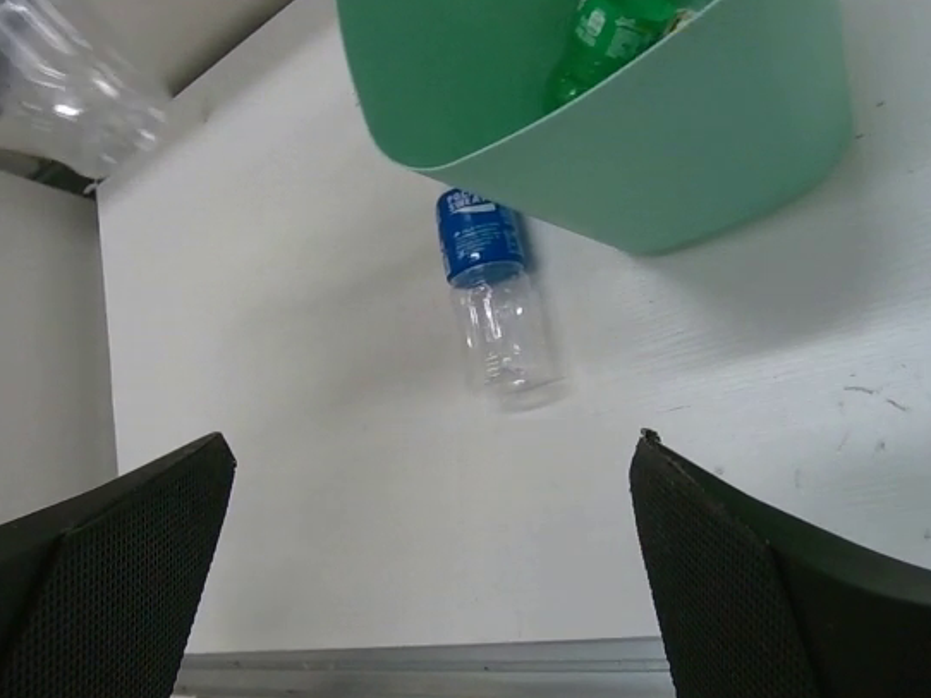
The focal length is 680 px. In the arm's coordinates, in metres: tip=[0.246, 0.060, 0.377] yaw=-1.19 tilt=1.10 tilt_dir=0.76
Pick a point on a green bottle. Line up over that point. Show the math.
Green bottle: pixel (626, 11)
Spot straight below the gripper: (772, 441)
Offset right in the picture ≈ -0.058 m
Offset up in the picture ≈ 0.270 m
Picture right, in the arm's axes = (cos(yaw), sin(yaw)) = (cos(-1.19), sin(-1.19)) = (0.372, -0.928)
Picture up, in the arm's axes = (-sin(yaw), cos(yaw)) = (0.928, 0.372)
Move = offset right × picture right + offset up × picture up = -0.058 × (0.372, -0.928) + 0.270 × (0.928, 0.372) = (0.229, 0.154) m
Goal = tip + move = (0.246, 0.060) + (0.229, 0.154) = (0.475, 0.214) m
Distance to move = √(0.229² + 0.154²) = 0.276 m
Lined up to begin with (within 0.02 m)? 0.276 ≥ 0.02, so no
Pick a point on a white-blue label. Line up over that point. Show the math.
White-blue label: pixel (478, 229)
Spot straight below the gripper: (772, 441)
Offset right in the picture ≈ -0.197 m
Offset up in the picture ≈ 0.162 m
Picture right, in the arm's axes = (cos(yaw), sin(yaw)) = (cos(-1.19), sin(-1.19)) = (0.372, -0.928)
Picture up, in the arm's axes = (-sin(yaw), cos(yaw)) = (0.928, 0.372)
Move = offset right × picture right + offset up × picture up = -0.197 × (0.372, -0.928) + 0.162 × (0.928, 0.372) = (0.077, 0.243) m
Goal = tip + move = (0.246, 0.060) + (0.077, 0.243) = (0.323, 0.303) m
Distance to move = √(0.077² + 0.243²) = 0.255 m
Lined up to begin with (within 0.02 m)? 0.255 ≥ 0.02, so no
